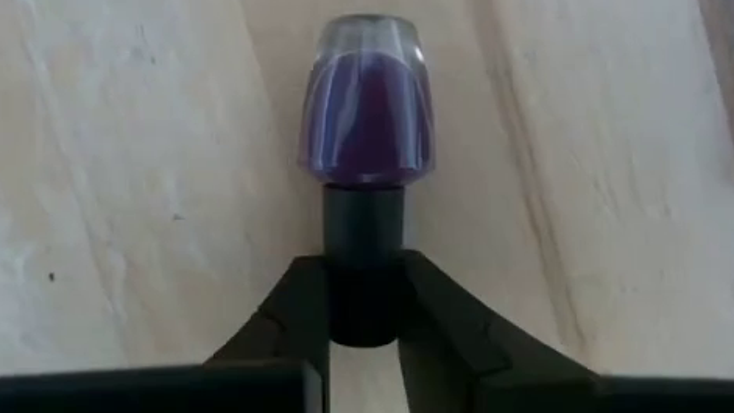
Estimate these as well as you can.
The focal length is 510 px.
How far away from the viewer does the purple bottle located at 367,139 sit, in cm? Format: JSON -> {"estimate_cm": 9.6}
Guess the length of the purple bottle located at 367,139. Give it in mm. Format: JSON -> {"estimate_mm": 35}
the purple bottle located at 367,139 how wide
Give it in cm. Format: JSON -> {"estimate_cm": 2.5}
